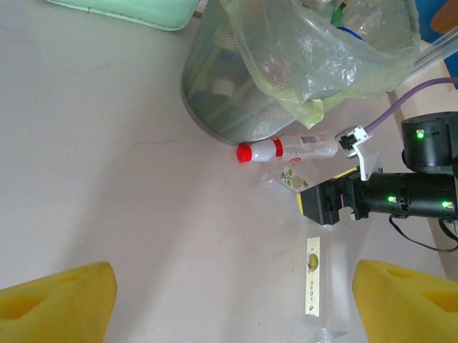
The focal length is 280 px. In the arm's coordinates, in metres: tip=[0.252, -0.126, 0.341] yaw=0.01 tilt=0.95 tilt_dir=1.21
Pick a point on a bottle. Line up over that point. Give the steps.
Bottle: pixel (296, 148)
Where the gripper would land: (120, 289)
Gap right in the picture ≈ 0.267 m
Gap up in the picture ≈ 0.237 m
Picture right, in the arm's axes = (cos(yaw), sin(yaw)) = (cos(0.01), sin(0.01)) = (1.000, 0.010)
Picture up, in the arm's axes = (-sin(yaw), cos(yaw)) = (-0.010, 1.000)
Move = gap right · picture right + gap up · picture up = 0.267 · (1.000, 0.010) + 0.237 · (-0.010, 1.000) = (0.265, 0.240) m
Goal = tip + move = (0.252, -0.126) + (0.265, 0.240) = (0.517, 0.114) m
Distance to move = √(0.265² + 0.240²) = 0.358 m
Lined up before the move (within 0.02 m)? 0.358 ≥ 0.02, so no
